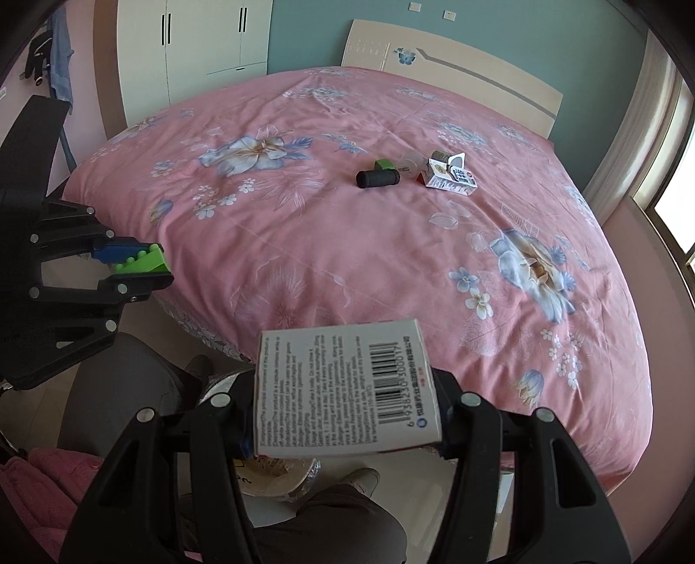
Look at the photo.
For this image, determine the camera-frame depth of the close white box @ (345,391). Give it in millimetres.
76 mm
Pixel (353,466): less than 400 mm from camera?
No
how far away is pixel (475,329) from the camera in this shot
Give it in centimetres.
30.0 cm
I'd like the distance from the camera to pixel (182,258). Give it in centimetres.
33.8 cm
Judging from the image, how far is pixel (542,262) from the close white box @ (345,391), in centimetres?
51.1 cm
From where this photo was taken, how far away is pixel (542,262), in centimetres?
40.9 cm
